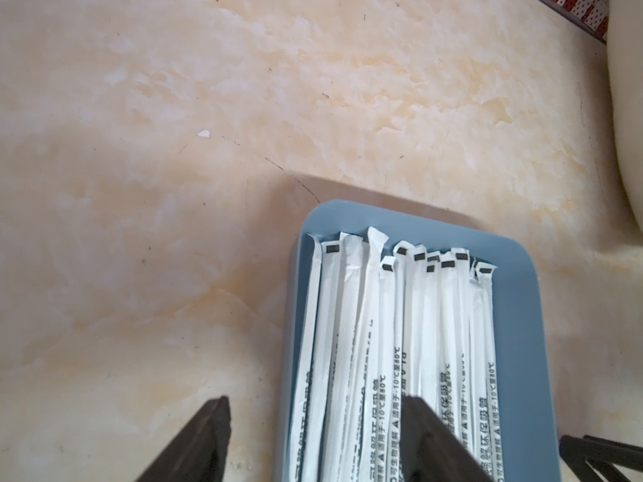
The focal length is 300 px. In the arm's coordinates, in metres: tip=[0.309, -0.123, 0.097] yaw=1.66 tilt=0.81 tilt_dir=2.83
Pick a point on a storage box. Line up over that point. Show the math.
Storage box: at (525, 314)
Going straight down, the gripper lands at: (257, 377)
Error right in the image ≈ 0.196 m
Error up in the image ≈ 0.034 m
Image right, in the arm's axes = (cos(yaw), sin(yaw)) = (cos(1.66), sin(1.66)) = (-0.089, 0.996)
Image up, in the arm's axes = (-sin(yaw), cos(yaw)) = (-0.996, -0.089)
Move = error right × image right + error up × image up = 0.196 × (-0.089, 0.996) + 0.034 × (-0.996, -0.089) = (-0.051, 0.192) m
Goal = tip + move = (0.309, -0.123) + (-0.051, 0.192) = (0.258, 0.069) m
Distance to move = √((-0.051)² + 0.192²) = 0.199 m
Already lined up (within 0.02 m)? 0.199 ≥ 0.02, so no
